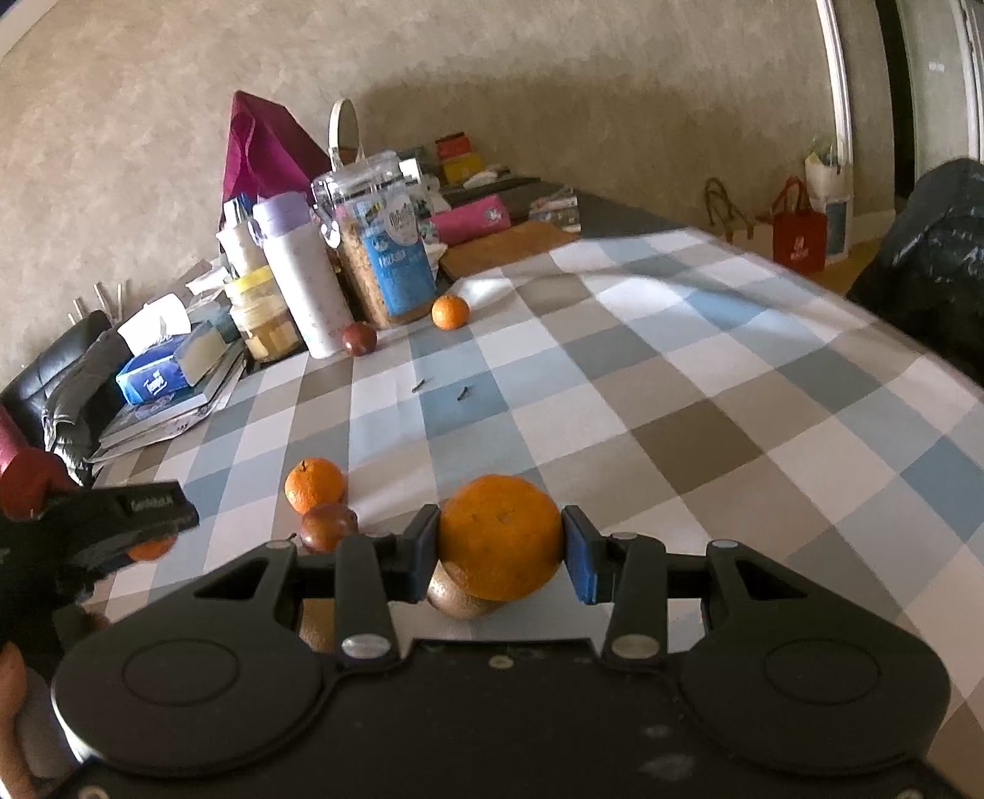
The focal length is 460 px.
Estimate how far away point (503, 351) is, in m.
0.40
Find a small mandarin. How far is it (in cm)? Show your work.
Location: (449, 311)
Opposite edges: (431, 311), (470, 311)
Apparent span = 470 - 431 = 39 px
Real span ≈ 4.0 cm
Depth = focal length · real span / apparent span = 460 · 4.0 / 39 = 47.2 cm
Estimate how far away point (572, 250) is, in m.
0.53
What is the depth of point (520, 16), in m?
1.16
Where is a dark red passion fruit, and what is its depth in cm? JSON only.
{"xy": [328, 525], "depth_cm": 23.9}
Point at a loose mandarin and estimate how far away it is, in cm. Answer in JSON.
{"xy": [313, 484], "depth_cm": 27.5}
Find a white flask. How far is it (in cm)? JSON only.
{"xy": [301, 282], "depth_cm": 44.2}
